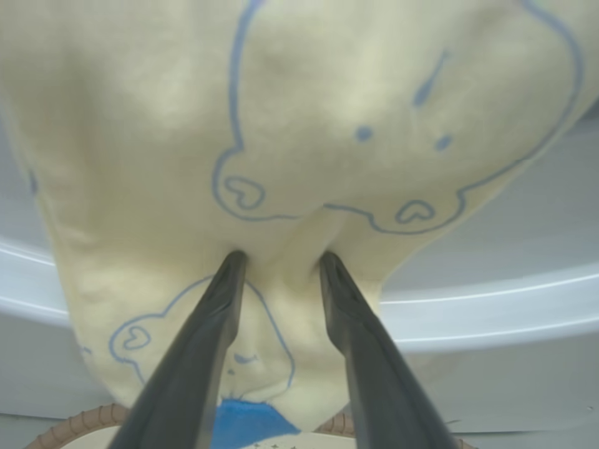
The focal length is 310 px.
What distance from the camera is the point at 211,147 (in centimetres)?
8.4

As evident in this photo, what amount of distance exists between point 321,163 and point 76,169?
78 mm

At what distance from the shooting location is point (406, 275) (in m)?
0.13

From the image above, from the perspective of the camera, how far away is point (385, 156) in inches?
3.43

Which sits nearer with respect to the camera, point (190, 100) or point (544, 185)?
point (190, 100)

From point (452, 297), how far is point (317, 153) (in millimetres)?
93

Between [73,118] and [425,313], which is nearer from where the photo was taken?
[73,118]

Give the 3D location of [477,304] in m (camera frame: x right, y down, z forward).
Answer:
(0.076, 0.035, 0.131)

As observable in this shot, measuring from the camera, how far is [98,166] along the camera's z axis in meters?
0.09

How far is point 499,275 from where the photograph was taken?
12.9 cm

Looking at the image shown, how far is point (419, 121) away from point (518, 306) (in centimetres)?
9.7

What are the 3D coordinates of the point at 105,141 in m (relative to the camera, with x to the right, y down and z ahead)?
(-0.057, -0.024, 0.086)

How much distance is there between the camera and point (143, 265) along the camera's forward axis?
109mm

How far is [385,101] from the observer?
0.257 feet

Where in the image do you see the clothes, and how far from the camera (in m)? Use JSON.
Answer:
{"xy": [146, 136], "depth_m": 0.082}

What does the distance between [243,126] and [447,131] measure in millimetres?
56

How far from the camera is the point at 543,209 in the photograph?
4.36 inches
